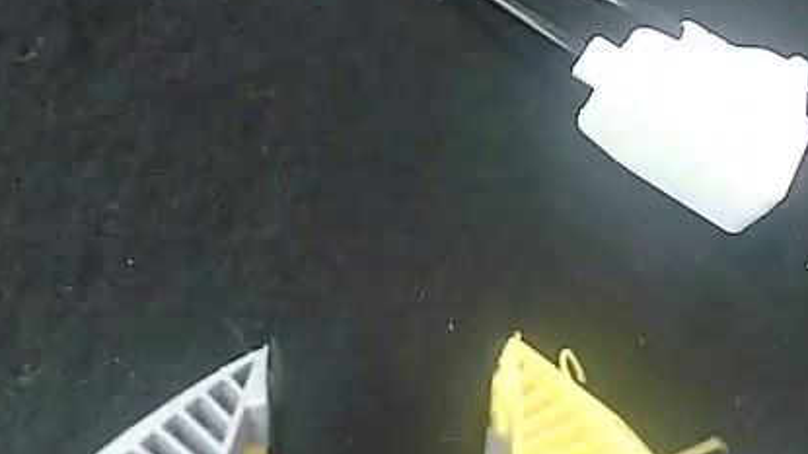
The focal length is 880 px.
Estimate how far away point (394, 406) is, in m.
0.178
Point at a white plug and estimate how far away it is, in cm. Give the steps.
Pixel: (701, 113)
Edge pixels: (594, 37), (797, 165)
Size in pixels = √((797 − 594)² + (165 − 37)²) = 240 px
Actual size ≈ 5.4 cm
Depth = focal length × actual size / size in pixels = 880 × 5.4 / 240 = 19.8 cm
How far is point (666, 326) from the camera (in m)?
0.199
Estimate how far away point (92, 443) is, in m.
0.163
